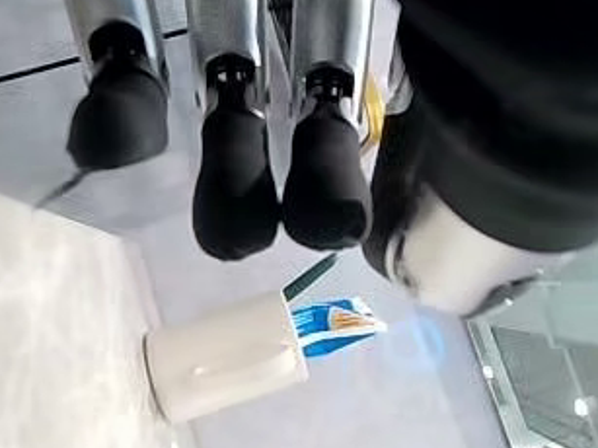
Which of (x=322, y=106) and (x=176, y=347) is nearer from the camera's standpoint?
(x=322, y=106)

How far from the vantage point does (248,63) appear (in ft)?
0.485

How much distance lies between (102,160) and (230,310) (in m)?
0.405

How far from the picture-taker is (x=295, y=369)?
20.38 inches

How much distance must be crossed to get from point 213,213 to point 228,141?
0.018 meters

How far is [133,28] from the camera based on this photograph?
0.431 ft

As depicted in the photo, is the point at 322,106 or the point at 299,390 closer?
the point at 322,106

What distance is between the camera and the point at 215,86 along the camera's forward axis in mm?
148

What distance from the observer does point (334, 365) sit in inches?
26.22

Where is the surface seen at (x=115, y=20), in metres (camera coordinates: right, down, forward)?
(-0.040, -0.044, 0.129)

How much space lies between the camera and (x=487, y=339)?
0.686 m

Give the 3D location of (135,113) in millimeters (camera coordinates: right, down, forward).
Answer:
(-35, -24, 129)

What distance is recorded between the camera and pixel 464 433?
0.679 meters

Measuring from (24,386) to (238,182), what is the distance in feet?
0.350

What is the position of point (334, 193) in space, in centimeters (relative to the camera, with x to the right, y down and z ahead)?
(0.7, -0.6, 12.7)

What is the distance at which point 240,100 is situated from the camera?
5.79 inches

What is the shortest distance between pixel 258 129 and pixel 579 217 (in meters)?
0.083

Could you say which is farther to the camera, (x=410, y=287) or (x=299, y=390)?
(x=299, y=390)

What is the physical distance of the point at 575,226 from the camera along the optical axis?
8.7 centimetres

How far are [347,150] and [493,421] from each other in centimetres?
62.7
